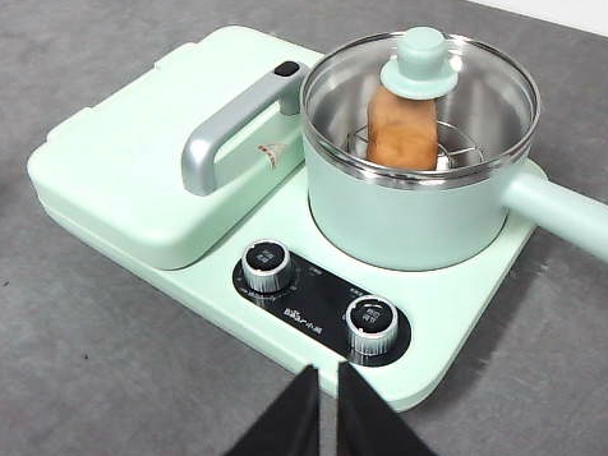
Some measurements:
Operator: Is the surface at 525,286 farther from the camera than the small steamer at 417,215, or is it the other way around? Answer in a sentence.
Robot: The surface at 525,286 is further away.
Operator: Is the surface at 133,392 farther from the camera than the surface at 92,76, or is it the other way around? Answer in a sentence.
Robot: The surface at 92,76 is further away.
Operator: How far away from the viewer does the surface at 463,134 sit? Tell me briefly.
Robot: Estimated at 43.2 cm.
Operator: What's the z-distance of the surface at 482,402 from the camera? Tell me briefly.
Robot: Somewhere near 38.9 cm.
